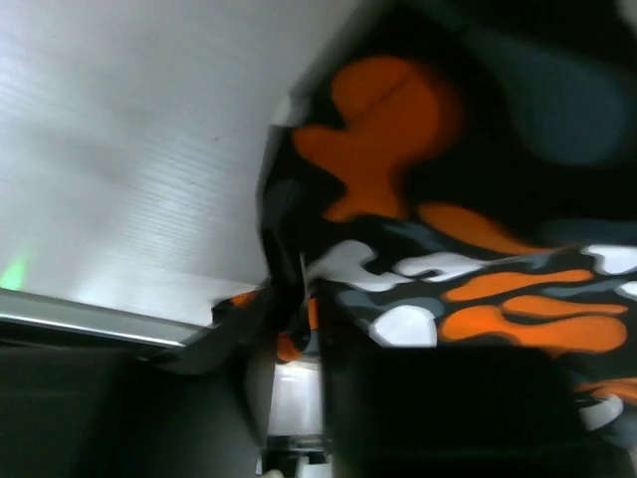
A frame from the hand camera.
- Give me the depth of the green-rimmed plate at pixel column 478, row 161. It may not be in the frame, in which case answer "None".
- None
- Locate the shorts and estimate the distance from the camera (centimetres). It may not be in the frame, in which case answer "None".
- column 448, row 299, 14.9 cm
